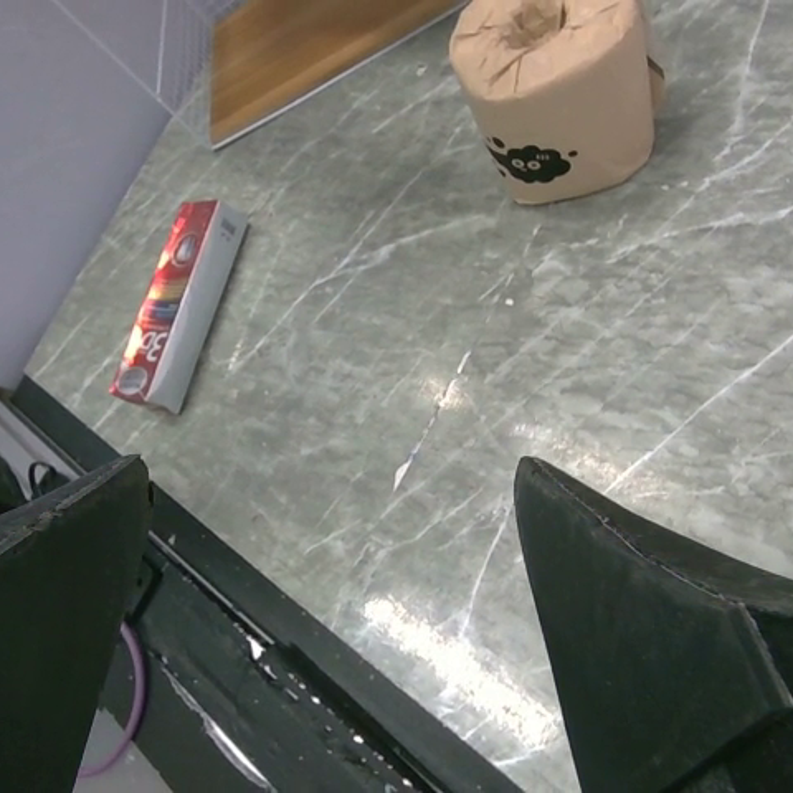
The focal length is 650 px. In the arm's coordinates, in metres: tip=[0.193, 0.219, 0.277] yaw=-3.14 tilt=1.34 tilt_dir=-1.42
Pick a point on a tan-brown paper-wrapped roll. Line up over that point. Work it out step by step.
Tan-brown paper-wrapped roll: at (550, 70)
Where the gripper would land: (601, 596)
Offset right in the image ≈ 0.037 m (as if seen from straight overhead; perspective puts the point's pixel left of the landing spot)
Offset up in the image ≈ 0.266 m
Image right, in the arm's axes = (cos(yaw), sin(yaw)) = (cos(-3.14), sin(-3.14)) = (-1.000, -0.002)
Image up, in the arm's axes = (-sin(yaw), cos(yaw)) = (0.002, -1.000)
Move = offset right * image right + offset up * image up = 0.037 * (-1.000, -0.002) + 0.266 * (0.002, -1.000) = (-0.036, -0.266) m
Target = tip + move = (0.193, 0.219) + (-0.036, -0.266) = (0.157, -0.047) m
Length of the move = sqrt((-0.036)^2 + (-0.266)^2) = 0.268 m
Lined up before the move (within 0.02 m)? 0.268 >= 0.02, so no
